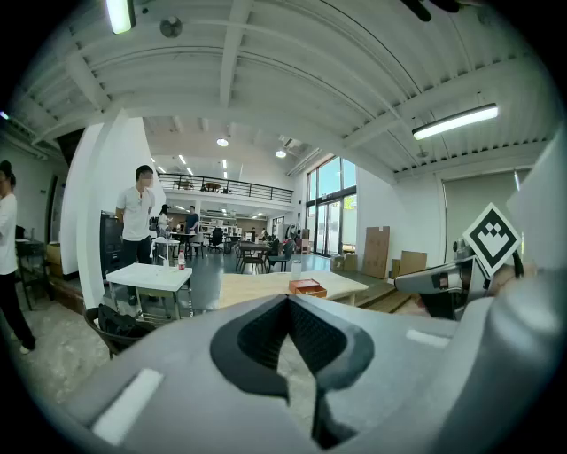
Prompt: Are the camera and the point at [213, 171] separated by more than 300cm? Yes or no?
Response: yes

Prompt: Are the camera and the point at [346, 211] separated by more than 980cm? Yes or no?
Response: no

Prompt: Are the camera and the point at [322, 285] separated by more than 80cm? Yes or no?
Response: yes

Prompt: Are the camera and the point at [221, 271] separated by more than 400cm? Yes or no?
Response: no

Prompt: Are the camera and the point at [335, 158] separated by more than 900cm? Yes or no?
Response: no

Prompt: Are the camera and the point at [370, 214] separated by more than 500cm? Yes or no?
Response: no

